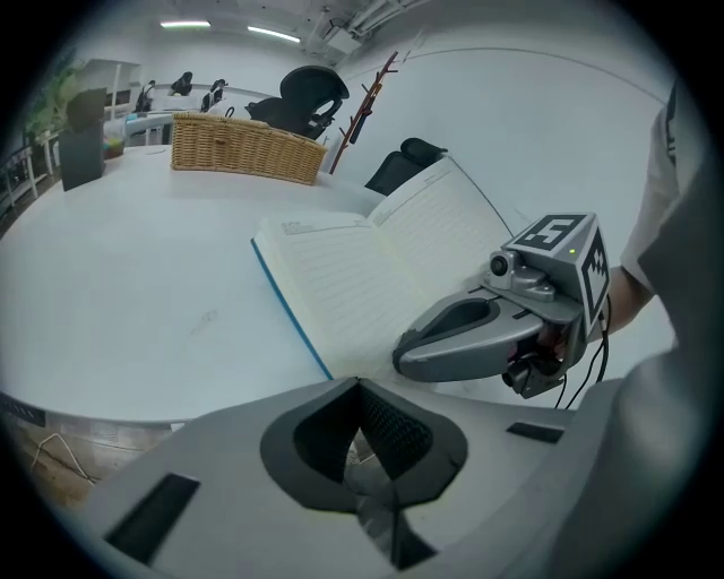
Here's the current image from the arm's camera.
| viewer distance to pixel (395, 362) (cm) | 11 |
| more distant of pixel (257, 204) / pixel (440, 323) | pixel (257, 204) |
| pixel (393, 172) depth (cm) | 101 |
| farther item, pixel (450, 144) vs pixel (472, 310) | pixel (450, 144) |
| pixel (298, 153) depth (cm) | 27 |
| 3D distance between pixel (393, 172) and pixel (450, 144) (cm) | 42 |
